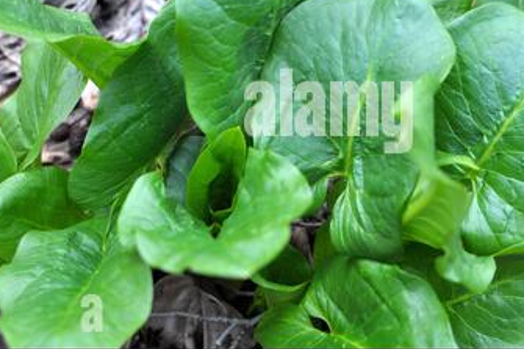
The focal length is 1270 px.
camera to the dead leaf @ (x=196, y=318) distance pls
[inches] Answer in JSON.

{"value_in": 23.9}

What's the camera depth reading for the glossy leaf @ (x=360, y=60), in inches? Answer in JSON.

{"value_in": 21.2}

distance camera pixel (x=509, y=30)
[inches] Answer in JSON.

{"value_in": 21.6}

